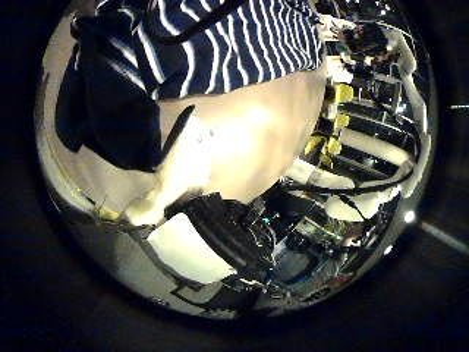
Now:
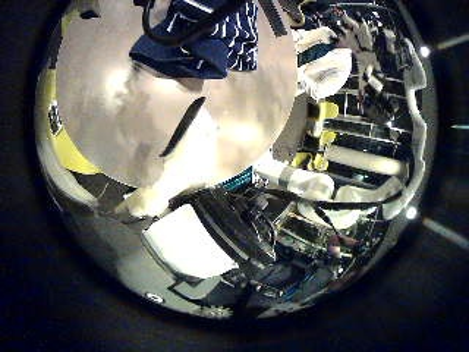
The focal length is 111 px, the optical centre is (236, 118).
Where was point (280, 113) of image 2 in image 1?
[312, 116]
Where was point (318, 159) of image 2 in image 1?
[332, 142]
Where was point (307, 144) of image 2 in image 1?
[321, 127]
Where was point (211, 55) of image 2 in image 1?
moved
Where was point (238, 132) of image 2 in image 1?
[276, 150]
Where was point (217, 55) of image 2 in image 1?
moved
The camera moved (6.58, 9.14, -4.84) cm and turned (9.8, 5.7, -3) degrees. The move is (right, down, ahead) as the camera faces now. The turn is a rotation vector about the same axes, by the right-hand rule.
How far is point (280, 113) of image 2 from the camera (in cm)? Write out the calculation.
In image 1: (312, 116)
Lens distortion: too large to triangulate
Depth by eye ≈ 43.3 cm
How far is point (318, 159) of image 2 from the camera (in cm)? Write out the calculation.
In image 1: (332, 142)
Lens distortion: too large to triangulate
Depth by eye ≈ 267.7 cm
